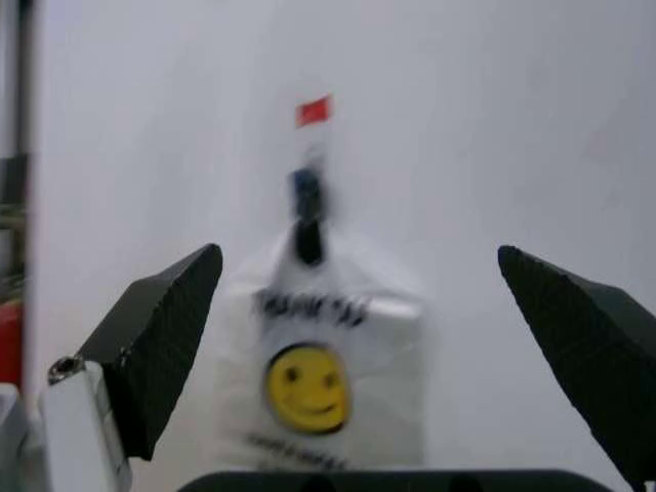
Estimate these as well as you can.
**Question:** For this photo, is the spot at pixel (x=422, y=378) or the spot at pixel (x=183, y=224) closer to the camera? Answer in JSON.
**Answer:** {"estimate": "spot at pixel (x=422, y=378)"}

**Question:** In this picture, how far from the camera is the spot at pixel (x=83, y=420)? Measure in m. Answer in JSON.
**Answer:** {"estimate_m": 0.061}

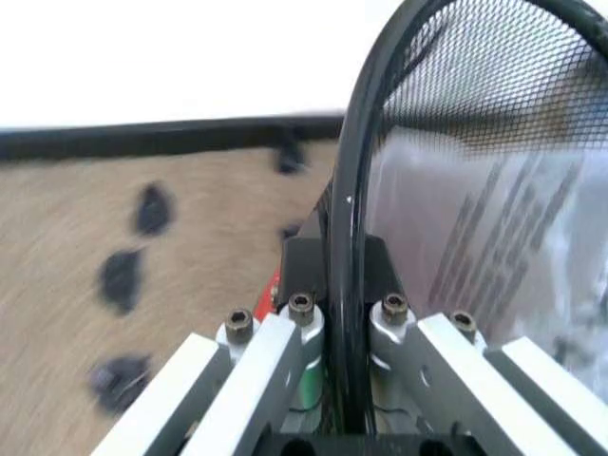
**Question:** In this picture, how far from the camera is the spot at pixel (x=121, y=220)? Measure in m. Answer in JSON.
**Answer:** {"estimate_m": 0.397}

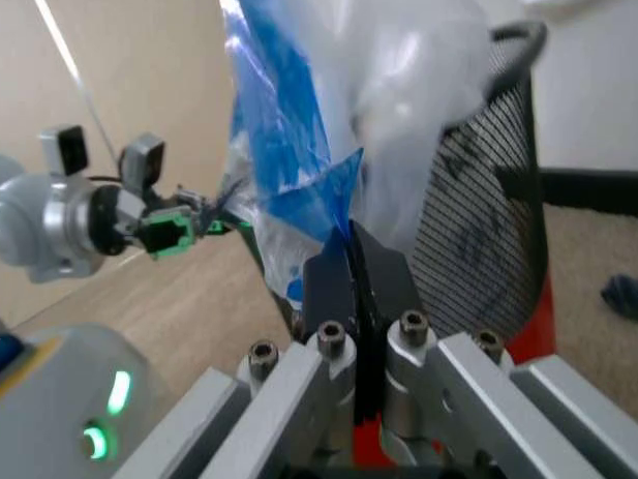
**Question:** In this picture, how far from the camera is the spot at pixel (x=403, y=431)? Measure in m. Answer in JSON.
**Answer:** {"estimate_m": 0.092}

